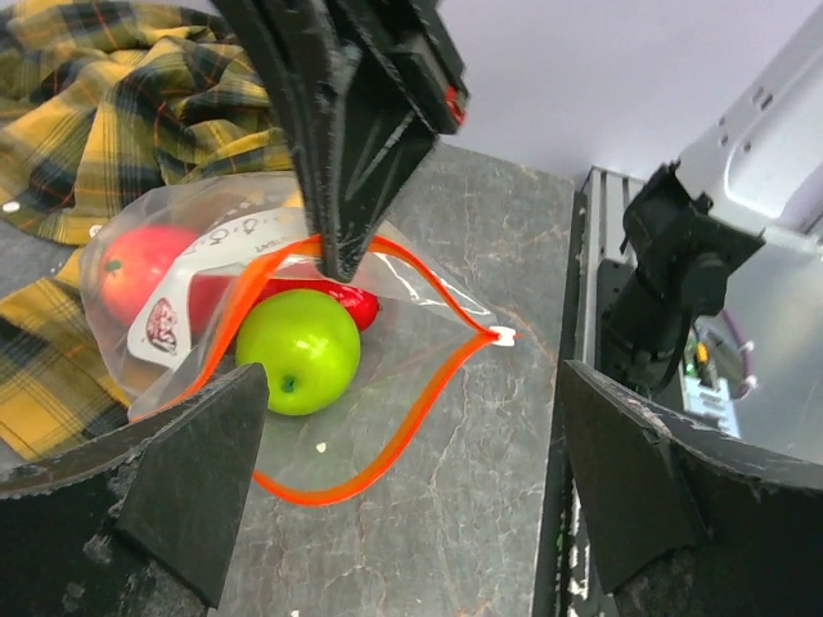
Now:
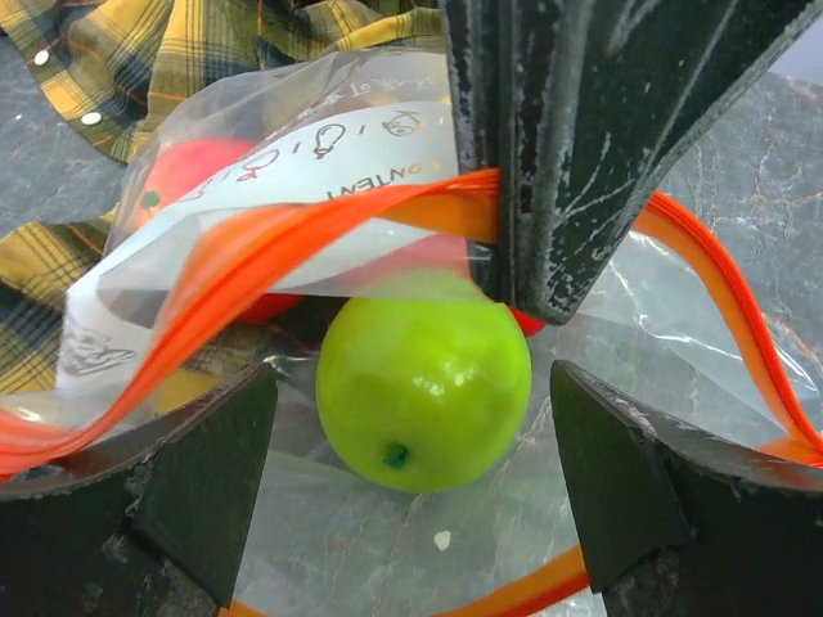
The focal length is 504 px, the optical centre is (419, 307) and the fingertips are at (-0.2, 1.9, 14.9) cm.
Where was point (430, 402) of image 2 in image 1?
[307, 354]
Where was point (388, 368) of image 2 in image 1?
[282, 336]
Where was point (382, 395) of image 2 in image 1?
[279, 350]
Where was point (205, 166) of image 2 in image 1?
[162, 242]
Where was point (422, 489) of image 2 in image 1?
[305, 413]
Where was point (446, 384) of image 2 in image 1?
[316, 344]
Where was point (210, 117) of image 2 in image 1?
[157, 212]
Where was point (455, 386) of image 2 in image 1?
[321, 344]
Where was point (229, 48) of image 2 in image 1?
[137, 156]
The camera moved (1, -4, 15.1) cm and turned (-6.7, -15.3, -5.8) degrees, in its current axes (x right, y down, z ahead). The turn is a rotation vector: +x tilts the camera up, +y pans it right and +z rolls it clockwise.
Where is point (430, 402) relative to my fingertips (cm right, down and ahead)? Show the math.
Same point in image 1: (307, 354)
Lens distortion: small
With the camera's turn undone = (307, 354) rotated by (6.7, 15.3, 5.8) degrees = (442, 290)
Parallax in y = 290 - 402 = -112 px
Pixels from centre = 290 - 307 = -17 px
Depth = (focal length * move down - pixels from centre * move ahead) / parallax = (504 * (-4) - (-17) * 15.1) / (-112) = (-2016 - (-256.7)) / (-112) = -1759.3 / (-112) = 15.7 cm
Right of the camera = (x - centre x) * depth / focal length = (430 - 419) * 15.7 / 504 = 0.3 cm
Down from the camera = (y - centre y) * depth / focal length = (402 - 307) * 15.7 / 504 = 3.0 cm
Offset = (right, down, depth) - fingertips = (0.3, 3.0, 15.7) - (-0.2, 1.9, 14.9) = (0.5, 1.1, 0.8) cm
Between the fingers? maybe
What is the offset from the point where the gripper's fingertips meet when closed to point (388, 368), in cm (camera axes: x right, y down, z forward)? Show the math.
Same point in image 1: (282, 336)
Lens distortion: small
With the camera's turn undone = (282, 336) rotated by (6.7, 15.3, 5.8) degrees = (420, 270)
Parallax in y = 270 - 368 = -98 px
Pixels from centre = 270 - 307 = -37 px
Depth = (focal length * move down - pixels from centre * move ahead) / parallax = (504 * (-4) - (-37) * 15.1) / (-98) = (-2016 - (-558.7)) / (-98) = -1457.3 / (-98) = 14.9 cm
Right of the camera = (x - centre x) * depth / focal length = (388 - 419) * 14.9 / 504 = -0.9 cm
Down from the camera = (y - centre y) * depth / focal length = (368 - 307) * 14.9 / 504 = 1.8 cm
Offset = (right, down, depth) - fingertips = (-0.9, 1.8, 14.9) - (-0.2, 1.9, 14.9) = (-0.7, -0.1, 0.0) cm
Between the fingers? yes
